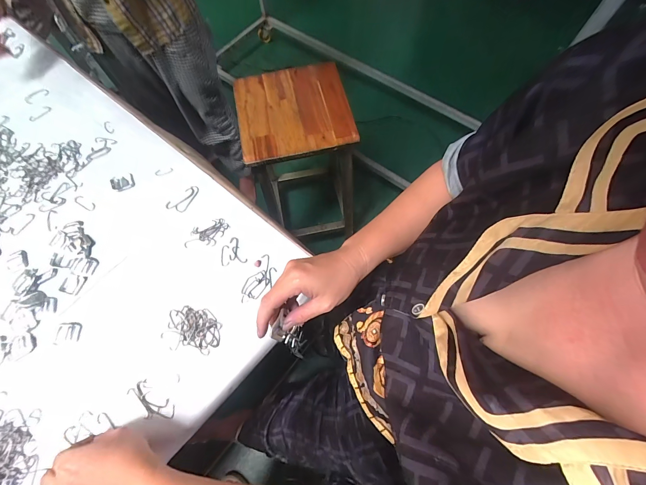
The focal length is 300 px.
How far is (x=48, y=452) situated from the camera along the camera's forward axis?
0.379 m

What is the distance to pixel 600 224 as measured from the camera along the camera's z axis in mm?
161

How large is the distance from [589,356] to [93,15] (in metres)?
1.021

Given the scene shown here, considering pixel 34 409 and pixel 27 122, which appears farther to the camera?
pixel 27 122

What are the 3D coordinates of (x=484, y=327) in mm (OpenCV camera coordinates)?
(140, 74, 261)

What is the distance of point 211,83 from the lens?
895 millimetres

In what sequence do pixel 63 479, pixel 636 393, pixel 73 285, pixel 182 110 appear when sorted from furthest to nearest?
1. pixel 182 110
2. pixel 73 285
3. pixel 63 479
4. pixel 636 393

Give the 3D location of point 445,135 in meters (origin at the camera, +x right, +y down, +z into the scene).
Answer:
(0.608, -0.531, 1.495)

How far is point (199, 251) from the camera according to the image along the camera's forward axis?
1.548 ft

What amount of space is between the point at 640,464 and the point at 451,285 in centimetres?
12.9

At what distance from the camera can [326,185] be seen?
4.852 feet

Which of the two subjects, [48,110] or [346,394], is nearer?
[346,394]

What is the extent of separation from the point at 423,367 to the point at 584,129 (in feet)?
0.697

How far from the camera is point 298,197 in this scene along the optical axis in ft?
4.914

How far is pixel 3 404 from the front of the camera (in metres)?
0.398

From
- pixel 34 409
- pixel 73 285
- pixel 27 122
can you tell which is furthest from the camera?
pixel 27 122

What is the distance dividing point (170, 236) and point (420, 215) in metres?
0.382

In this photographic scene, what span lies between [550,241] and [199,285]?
425mm

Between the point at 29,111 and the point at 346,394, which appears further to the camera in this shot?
the point at 29,111

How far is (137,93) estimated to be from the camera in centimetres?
93.6

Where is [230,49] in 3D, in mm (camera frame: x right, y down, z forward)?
(-505, -1054, 1649)

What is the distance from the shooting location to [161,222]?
0.496 meters

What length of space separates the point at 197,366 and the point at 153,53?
0.754 meters
